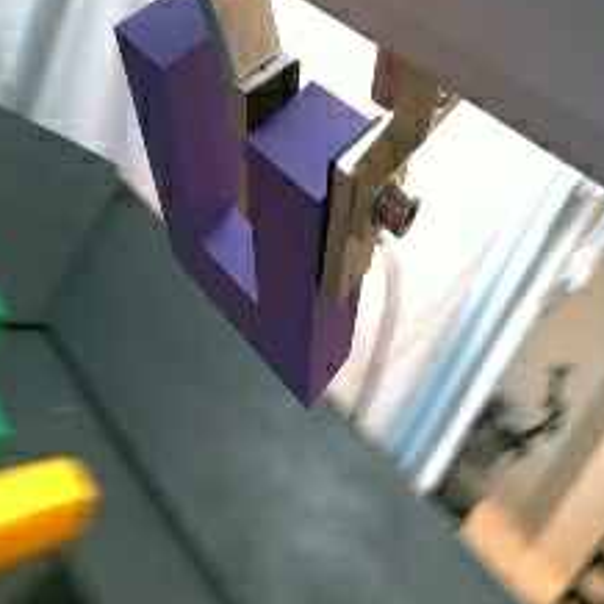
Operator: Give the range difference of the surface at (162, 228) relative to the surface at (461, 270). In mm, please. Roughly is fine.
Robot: 89
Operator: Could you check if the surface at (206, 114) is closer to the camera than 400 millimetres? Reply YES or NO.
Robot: YES
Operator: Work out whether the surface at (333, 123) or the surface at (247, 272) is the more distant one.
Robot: surface at (247, 272)
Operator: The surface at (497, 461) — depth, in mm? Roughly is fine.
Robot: 1506
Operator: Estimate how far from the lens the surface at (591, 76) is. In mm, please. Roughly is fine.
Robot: 65
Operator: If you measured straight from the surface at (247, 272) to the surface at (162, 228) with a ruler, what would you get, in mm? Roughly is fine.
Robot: 487
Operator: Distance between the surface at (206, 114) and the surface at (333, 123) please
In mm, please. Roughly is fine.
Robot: 60
